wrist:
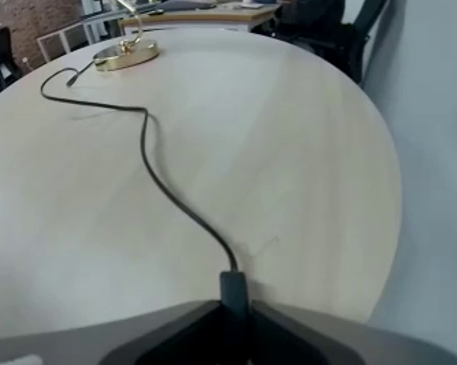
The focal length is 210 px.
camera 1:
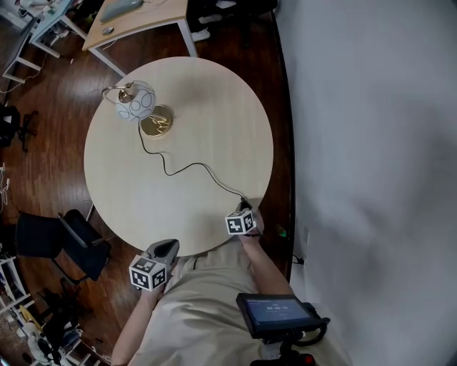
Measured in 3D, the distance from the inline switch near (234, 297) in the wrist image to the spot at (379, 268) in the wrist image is 4 inches.
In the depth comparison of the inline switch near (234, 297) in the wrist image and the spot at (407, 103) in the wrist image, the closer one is the inline switch near (234, 297) in the wrist image.
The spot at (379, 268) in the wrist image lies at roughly 5 inches from the camera.
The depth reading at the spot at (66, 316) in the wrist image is 4 inches.
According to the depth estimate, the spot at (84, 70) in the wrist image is 16 inches from the camera.
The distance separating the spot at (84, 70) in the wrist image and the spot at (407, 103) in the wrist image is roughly 43 inches.
